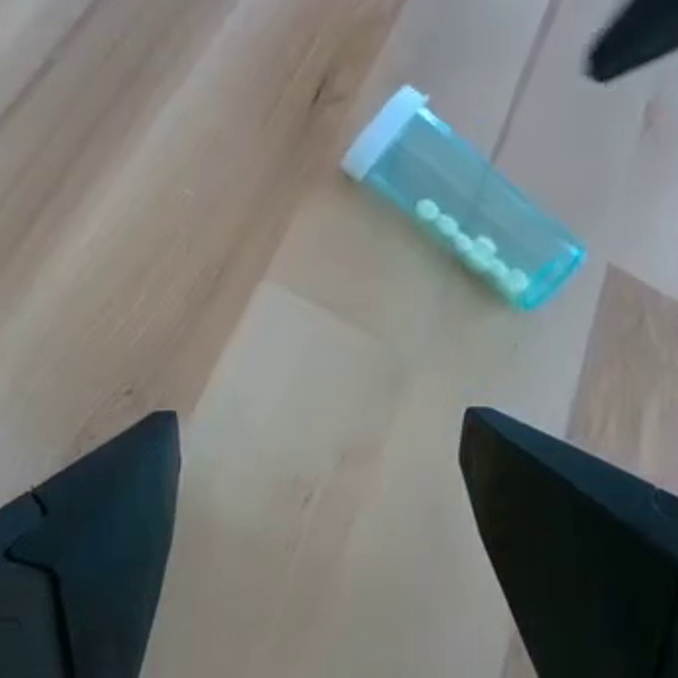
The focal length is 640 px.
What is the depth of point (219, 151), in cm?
17.2
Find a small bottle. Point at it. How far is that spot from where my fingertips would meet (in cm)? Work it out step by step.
Where the fingertips would meet: at (322, 439), depth ≈ 11.0 cm
Small bottle: at (417, 163), depth ≈ 17.8 cm
Ahead = object depth - fingertip depth = 17.8 - 11.0 = 6.8 cm
Right of the fingertips ≈ 3.3 cm
Down from the fingertips ≈ -6.4 cm
Total distance = √(ahead² + right² + down²) = √(6.8² + 3.3² + (-6.4)²) = 9.9 cm
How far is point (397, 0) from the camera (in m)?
0.20
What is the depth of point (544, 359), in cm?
17.2
